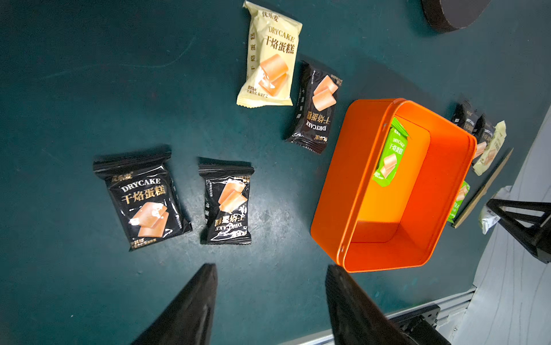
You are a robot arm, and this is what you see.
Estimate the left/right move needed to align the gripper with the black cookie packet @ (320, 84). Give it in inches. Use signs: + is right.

2

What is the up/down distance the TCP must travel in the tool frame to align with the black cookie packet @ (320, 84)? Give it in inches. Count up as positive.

3

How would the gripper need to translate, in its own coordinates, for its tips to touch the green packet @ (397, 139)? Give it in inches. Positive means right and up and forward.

[6, 0, 7]

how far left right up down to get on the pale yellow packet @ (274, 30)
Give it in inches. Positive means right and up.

[0, 4]

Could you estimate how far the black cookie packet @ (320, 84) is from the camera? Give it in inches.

8

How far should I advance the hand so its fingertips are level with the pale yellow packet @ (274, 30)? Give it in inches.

5

